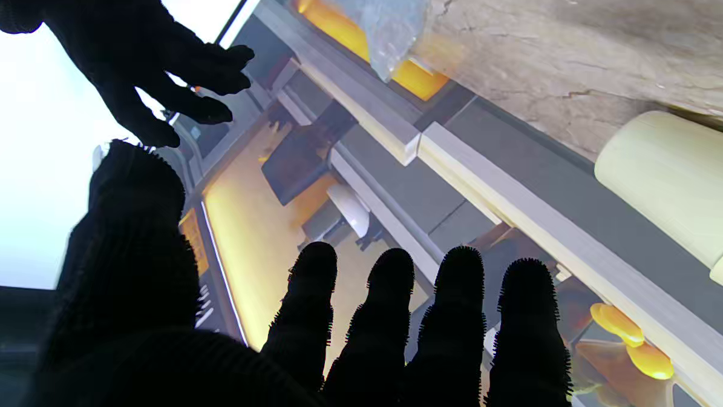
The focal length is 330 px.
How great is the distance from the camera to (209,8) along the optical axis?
3.536ft

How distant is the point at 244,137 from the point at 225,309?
0.486m

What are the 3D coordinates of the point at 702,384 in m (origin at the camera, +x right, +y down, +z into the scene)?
(0.350, 0.186, 0.331)

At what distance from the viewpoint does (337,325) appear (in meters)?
0.559

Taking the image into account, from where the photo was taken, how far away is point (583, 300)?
0.408m

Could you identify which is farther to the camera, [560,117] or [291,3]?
[291,3]

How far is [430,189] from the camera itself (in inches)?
22.71

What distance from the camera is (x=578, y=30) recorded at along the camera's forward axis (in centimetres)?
27.8

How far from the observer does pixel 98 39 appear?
0.807 feet

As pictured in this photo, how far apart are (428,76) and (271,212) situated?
17.75 inches

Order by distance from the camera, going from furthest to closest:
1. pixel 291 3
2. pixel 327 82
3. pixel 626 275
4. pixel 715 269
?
pixel 291 3, pixel 327 82, pixel 626 275, pixel 715 269

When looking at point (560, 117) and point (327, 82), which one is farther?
point (327, 82)

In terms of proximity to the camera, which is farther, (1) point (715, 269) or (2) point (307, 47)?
(2) point (307, 47)

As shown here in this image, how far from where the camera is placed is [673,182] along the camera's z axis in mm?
234

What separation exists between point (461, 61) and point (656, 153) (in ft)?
1.144

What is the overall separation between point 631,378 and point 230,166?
92.3 centimetres

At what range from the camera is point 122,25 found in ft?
0.832

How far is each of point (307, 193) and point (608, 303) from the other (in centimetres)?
55.0

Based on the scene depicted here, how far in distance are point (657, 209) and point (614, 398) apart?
247mm

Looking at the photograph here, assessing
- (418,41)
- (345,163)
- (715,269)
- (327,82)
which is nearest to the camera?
(715,269)

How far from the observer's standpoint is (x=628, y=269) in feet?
1.316

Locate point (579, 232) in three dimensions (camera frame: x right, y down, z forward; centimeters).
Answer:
(29.0, 3.9, 44.2)

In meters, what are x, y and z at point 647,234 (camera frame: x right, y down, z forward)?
(0.353, 0.038, 0.407)
